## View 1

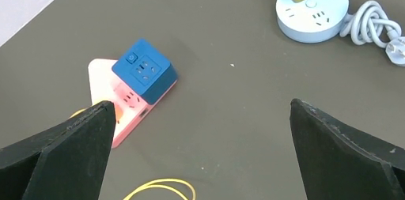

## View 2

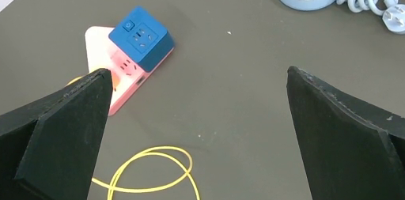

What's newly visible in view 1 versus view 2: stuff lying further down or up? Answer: Up
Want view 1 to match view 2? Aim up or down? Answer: Down
